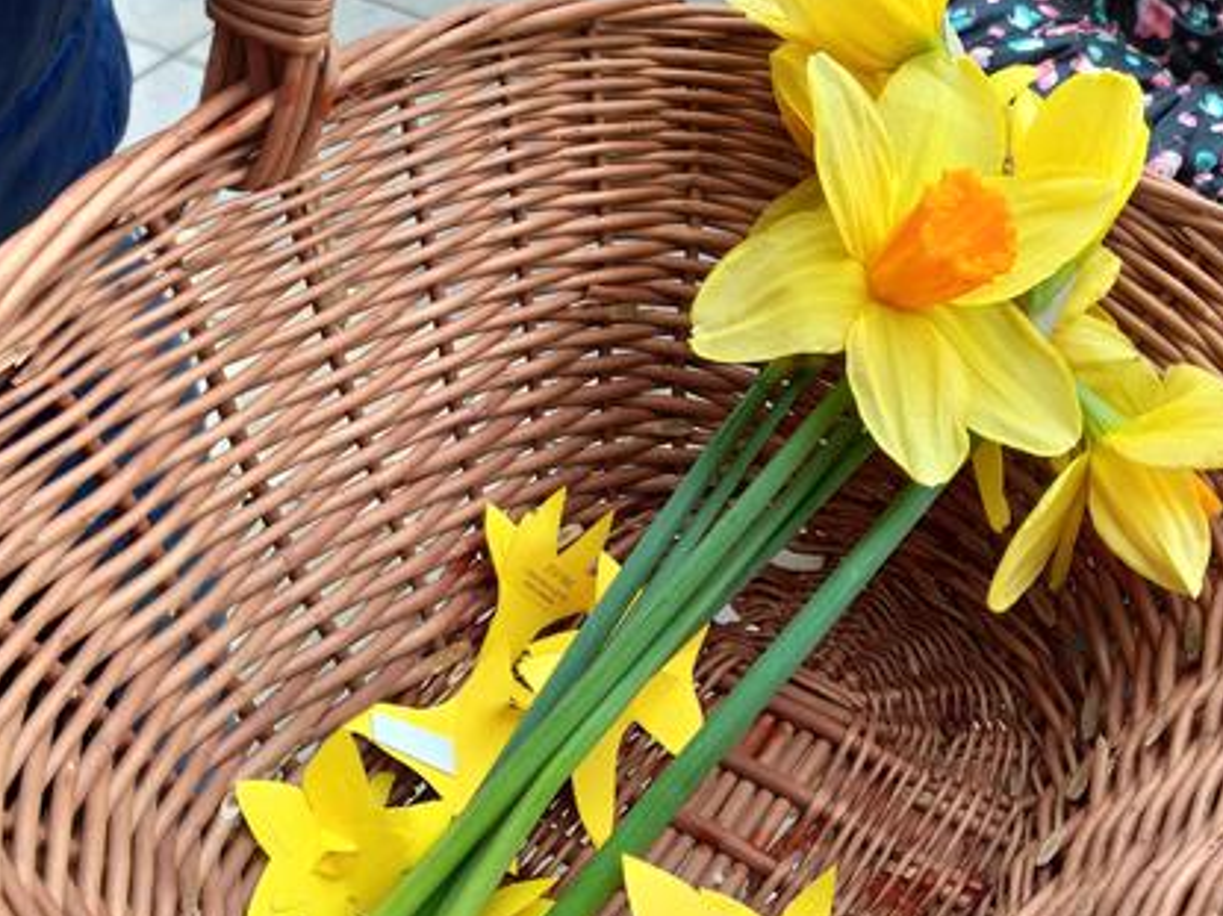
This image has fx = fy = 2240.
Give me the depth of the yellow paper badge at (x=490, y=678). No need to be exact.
619mm

